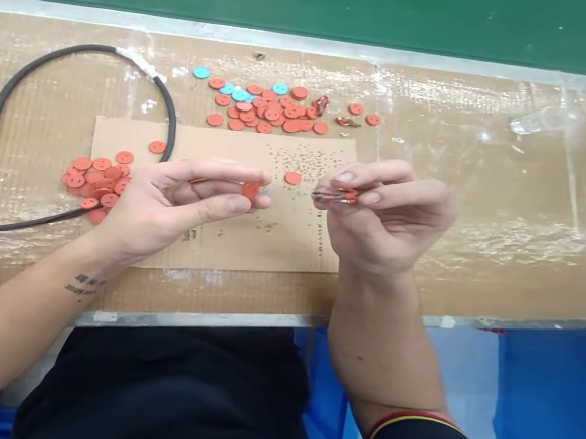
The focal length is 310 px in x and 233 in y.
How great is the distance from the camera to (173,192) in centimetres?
21.6

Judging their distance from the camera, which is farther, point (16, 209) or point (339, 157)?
point (339, 157)

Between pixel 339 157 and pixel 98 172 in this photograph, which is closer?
pixel 98 172

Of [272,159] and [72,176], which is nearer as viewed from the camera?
[72,176]

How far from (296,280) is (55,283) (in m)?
0.23

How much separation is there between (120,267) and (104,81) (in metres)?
0.24

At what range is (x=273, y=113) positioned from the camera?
0.34 meters

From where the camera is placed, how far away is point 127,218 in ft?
0.60

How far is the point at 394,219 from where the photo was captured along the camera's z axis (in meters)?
0.25

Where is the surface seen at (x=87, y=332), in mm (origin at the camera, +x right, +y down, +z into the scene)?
(-248, 191, 361)

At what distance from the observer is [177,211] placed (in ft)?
0.60

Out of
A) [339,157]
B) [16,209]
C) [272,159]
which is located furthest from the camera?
[339,157]

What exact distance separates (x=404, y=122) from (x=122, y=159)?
338 millimetres

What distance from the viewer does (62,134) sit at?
24.3 cm

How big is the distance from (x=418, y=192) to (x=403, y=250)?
0.188ft

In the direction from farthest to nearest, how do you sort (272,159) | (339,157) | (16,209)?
(339,157) > (272,159) > (16,209)

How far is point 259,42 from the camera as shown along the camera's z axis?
0.34m

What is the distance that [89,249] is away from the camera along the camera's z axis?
18.8 centimetres

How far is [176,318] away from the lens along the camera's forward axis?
11.98 inches

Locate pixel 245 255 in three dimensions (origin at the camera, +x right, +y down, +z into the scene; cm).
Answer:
(-4.7, 4.8, 33.0)

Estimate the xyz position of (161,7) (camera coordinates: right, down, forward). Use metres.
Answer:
(-0.135, -0.317, 0.292)

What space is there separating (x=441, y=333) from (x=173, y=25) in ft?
2.53

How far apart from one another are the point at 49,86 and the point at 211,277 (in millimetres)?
301
